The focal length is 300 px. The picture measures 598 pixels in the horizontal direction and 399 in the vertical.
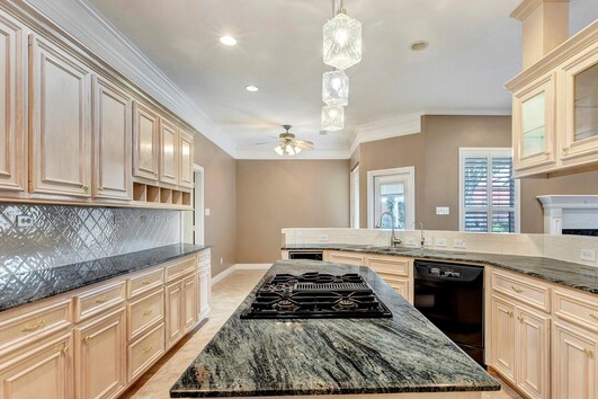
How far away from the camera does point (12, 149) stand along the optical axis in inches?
63.7

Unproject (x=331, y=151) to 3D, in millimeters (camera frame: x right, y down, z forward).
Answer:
(793, -1111, 7082)

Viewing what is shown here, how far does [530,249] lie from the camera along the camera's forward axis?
255cm

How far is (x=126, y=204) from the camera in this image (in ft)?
8.23

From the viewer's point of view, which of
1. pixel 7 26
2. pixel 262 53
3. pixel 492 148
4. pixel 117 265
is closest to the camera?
pixel 7 26

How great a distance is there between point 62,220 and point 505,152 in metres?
5.26

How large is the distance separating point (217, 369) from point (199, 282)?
288 cm

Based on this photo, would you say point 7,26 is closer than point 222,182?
Yes

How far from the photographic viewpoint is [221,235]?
5980mm

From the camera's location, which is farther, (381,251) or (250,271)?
(250,271)

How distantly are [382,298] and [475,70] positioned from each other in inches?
120

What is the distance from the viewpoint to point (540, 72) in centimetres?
207

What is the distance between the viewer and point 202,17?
248 cm

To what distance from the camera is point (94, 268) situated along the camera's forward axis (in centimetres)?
223

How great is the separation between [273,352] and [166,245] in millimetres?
3359

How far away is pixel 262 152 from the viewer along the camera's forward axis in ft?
23.1

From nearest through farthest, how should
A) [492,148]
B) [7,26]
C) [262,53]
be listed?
[7,26]
[262,53]
[492,148]

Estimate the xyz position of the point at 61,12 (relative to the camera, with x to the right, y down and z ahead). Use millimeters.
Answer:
(-1623, -1279, 2255)

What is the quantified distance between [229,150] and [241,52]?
3.67 meters

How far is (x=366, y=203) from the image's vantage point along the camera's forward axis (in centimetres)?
536

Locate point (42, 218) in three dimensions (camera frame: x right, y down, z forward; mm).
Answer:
(-1734, 131, 2197)

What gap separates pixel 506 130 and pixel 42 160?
5.23 m

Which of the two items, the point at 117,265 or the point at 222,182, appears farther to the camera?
the point at 222,182
